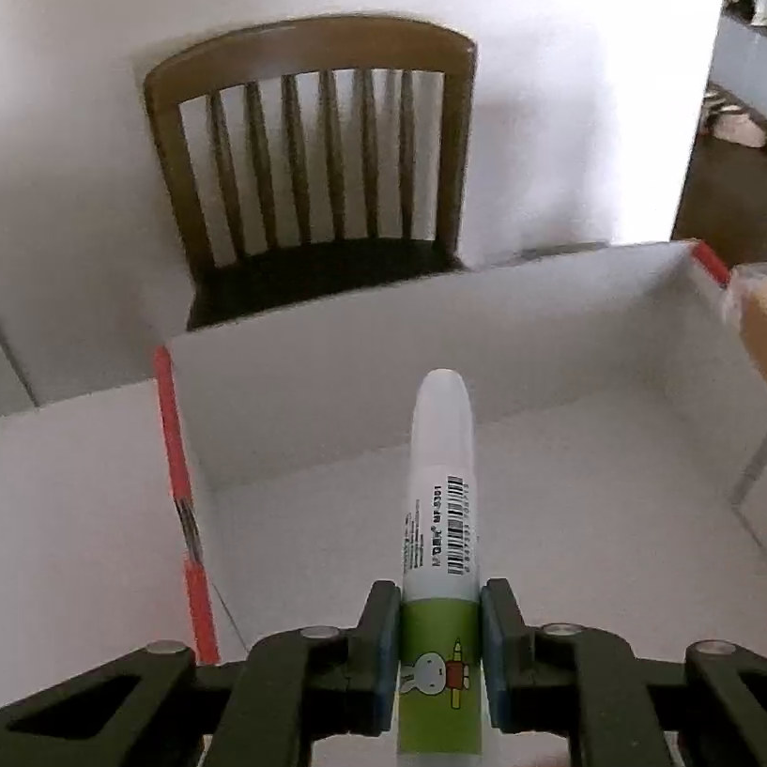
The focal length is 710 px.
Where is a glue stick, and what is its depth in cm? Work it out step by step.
Location: (437, 620)
Edges: (402, 582), (478, 582)
Apparent size = 478 - 402 = 76 px
Physical size ≈ 1.6 cm
Depth = focal length × physical size / apparent size = 710 × 1.6 / 76 = 14.9 cm
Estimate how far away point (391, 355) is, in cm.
34.0
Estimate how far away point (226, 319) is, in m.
0.97
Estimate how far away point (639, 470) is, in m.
0.39
